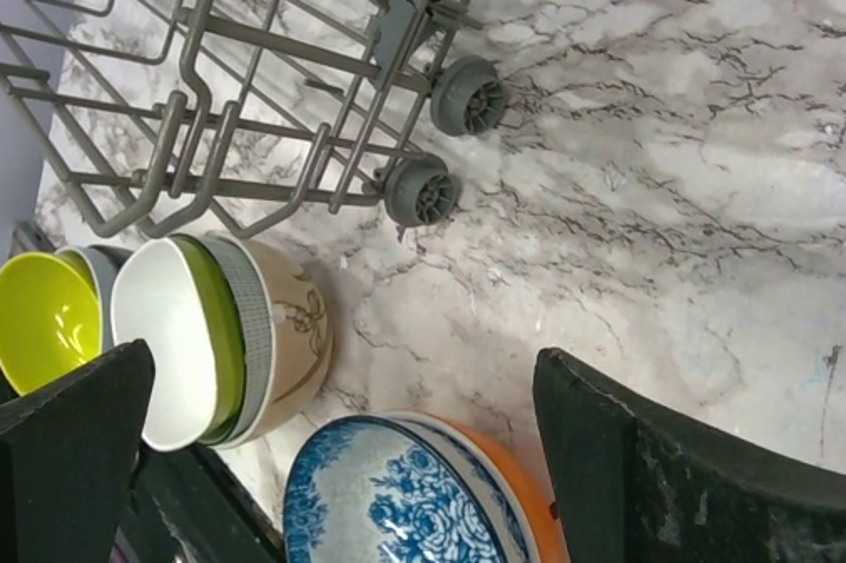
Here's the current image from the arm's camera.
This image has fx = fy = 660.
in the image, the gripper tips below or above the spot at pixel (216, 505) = above
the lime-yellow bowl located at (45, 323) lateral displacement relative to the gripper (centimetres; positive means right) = -22
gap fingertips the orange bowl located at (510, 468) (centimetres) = 13
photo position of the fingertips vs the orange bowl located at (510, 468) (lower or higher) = higher
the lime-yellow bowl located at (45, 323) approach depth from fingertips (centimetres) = 20
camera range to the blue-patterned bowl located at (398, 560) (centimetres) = 30
